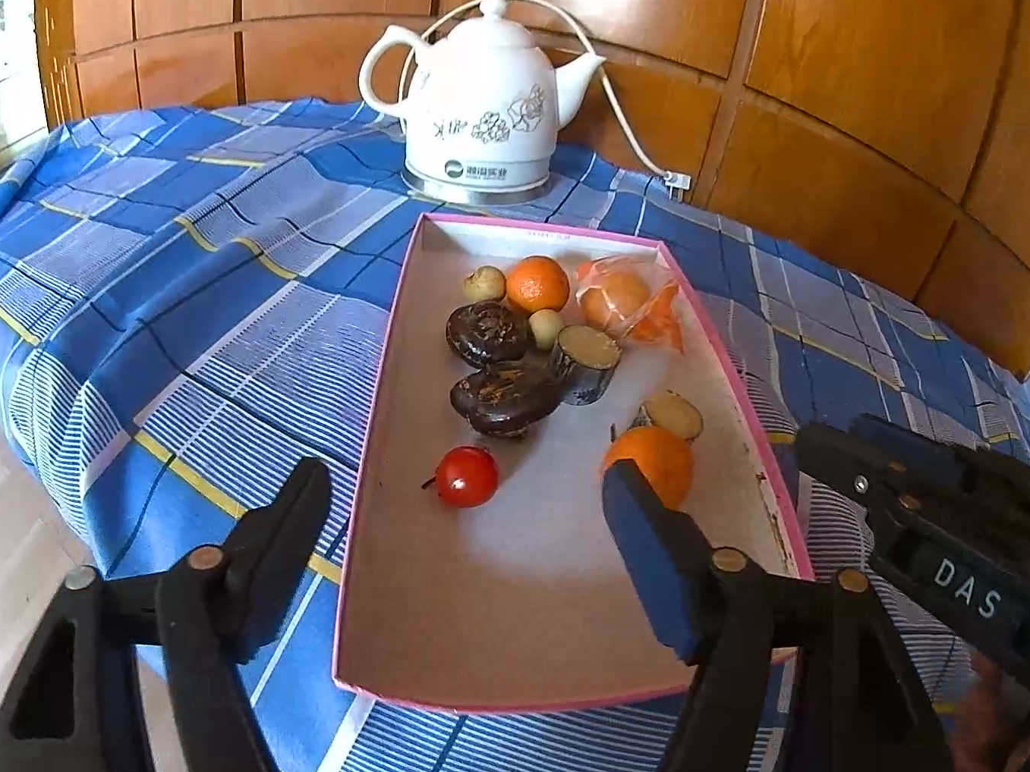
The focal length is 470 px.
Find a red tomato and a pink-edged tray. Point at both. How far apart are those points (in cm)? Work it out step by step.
Red tomato: pixel (467, 472), depth ≈ 18.0 cm
Pink-edged tray: pixel (505, 602), depth ≈ 16.0 cm
Offset across the image ≈ 5.1 cm
Depth offset = 18.0 − 16.0 = 2.0 cm
Distance = √(offset across the image² + depth offset²) = √(5.1² + 2.0²) = 5.5 cm
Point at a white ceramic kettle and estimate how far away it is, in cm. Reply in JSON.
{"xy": [483, 109], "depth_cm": 36.5}
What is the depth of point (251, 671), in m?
0.133
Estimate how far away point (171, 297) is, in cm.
25.0
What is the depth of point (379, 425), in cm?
19.9
